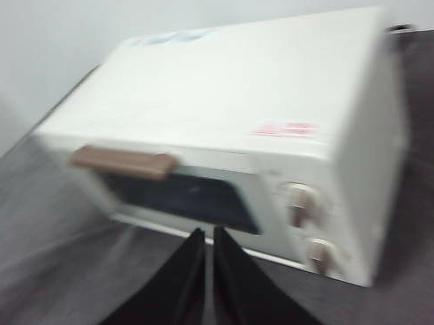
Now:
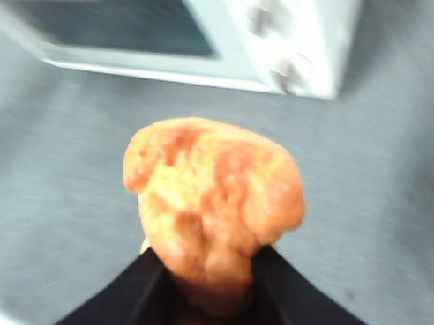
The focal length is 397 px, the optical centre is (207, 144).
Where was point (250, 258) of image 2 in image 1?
on the gripper
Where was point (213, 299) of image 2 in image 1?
moved
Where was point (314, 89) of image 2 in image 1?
[350, 277]
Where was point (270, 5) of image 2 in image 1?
[306, 204]
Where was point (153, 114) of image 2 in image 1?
hidden
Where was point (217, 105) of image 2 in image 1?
hidden
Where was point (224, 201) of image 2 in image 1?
out of view
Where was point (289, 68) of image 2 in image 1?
[326, 255]
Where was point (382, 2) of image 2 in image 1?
[415, 199]
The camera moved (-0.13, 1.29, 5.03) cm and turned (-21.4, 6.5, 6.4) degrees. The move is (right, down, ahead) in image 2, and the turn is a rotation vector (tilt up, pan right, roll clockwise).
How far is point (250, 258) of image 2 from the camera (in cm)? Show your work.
In image 1: it moves with the camera, so can't triangulate
Depth by eye ≈ 9.7 cm
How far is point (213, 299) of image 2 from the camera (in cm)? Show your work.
In image 1: it moved, so can't triangulate
Depth by eye ≈ 9.1 cm
